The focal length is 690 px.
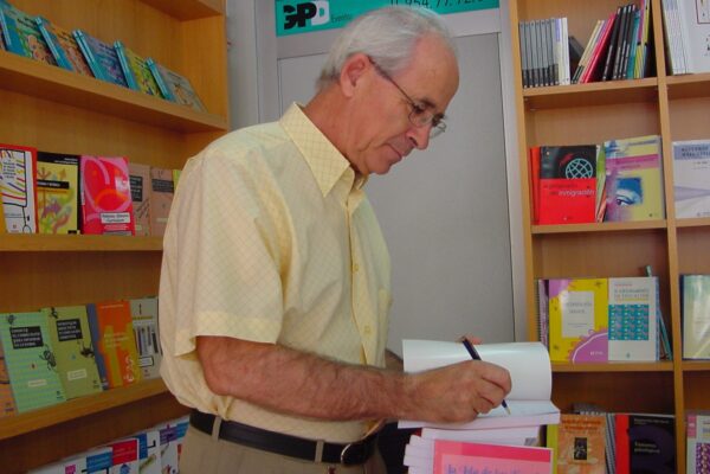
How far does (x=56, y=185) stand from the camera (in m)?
2.07

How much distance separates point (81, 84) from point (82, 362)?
2.80 ft

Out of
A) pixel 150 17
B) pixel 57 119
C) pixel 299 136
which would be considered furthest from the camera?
pixel 150 17

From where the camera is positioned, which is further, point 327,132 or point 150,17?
point 150,17

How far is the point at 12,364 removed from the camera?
1.91 metres

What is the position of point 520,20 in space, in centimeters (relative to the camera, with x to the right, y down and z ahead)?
(66, -86, 275)

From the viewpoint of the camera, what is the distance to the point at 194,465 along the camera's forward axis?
3.97 ft

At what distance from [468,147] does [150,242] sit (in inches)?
56.5

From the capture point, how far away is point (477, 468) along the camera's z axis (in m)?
1.02

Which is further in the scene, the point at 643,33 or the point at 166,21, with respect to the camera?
the point at 166,21

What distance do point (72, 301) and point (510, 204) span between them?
1.79m

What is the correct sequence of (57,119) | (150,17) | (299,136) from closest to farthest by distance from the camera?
(299,136)
(57,119)
(150,17)

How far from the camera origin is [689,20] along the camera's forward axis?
2.45 meters

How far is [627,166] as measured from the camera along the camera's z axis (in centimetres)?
254

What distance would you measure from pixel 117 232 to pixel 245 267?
1.36 metres

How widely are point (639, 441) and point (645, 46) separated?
55.6 inches

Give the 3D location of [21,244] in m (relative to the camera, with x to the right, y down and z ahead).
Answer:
(-0.89, 0.02, 1.86)

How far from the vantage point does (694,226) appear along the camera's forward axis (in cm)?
266

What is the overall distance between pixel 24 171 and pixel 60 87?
0.97 feet

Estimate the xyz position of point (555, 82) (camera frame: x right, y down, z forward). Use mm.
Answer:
(743, -572, 2562)

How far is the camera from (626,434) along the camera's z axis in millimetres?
2469

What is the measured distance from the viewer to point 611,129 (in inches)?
110

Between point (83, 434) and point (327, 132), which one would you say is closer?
point (327, 132)
